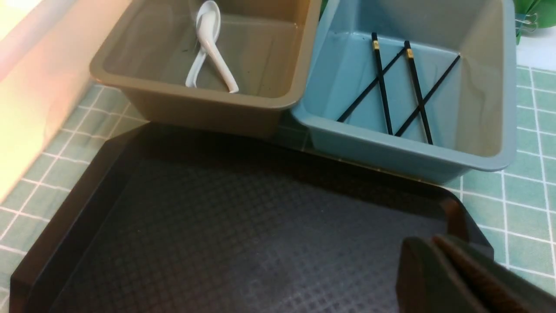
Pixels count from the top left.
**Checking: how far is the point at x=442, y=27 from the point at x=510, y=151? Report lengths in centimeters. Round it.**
approx 25 cm

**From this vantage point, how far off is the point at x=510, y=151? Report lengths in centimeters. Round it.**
The camera is 38 cm from the point at x=510, y=151.

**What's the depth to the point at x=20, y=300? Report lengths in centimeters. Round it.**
Maybe 36 cm.

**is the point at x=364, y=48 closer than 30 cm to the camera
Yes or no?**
no

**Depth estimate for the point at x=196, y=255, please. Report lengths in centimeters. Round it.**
That's 41 cm.

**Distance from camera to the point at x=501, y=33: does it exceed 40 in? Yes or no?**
no

